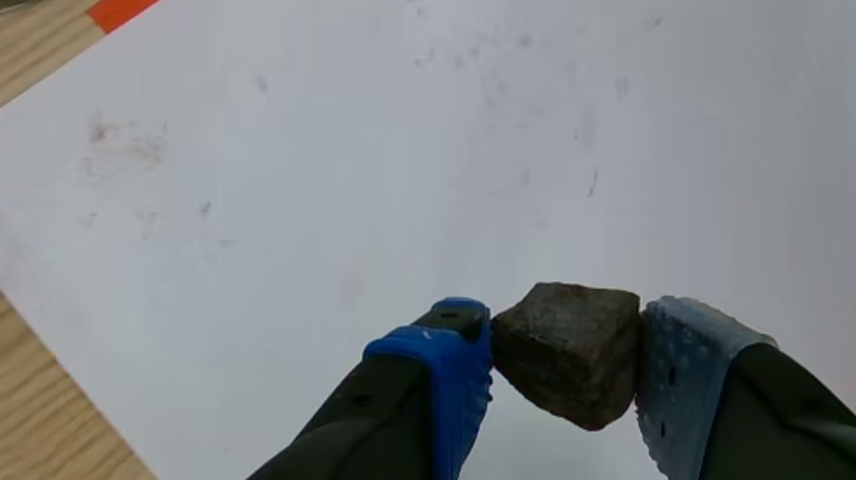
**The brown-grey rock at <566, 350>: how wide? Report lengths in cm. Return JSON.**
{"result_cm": 2.7}

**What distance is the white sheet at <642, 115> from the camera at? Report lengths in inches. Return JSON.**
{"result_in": 7.4}

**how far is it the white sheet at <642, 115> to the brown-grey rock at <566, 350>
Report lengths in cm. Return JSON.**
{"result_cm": 9.7}

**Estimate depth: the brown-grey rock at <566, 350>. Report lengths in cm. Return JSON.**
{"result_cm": 11.8}

